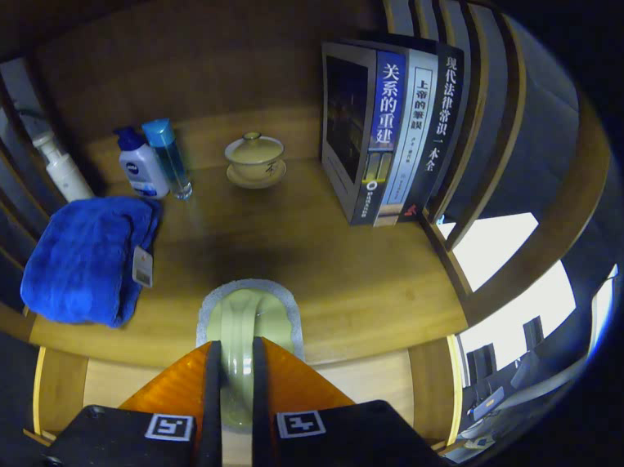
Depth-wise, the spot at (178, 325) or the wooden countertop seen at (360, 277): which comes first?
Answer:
the spot at (178, 325)
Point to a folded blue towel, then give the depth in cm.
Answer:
(89, 258), 21 centimeters
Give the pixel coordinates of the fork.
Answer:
can't see any fork
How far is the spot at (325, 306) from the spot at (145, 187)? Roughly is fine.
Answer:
~32 centimeters
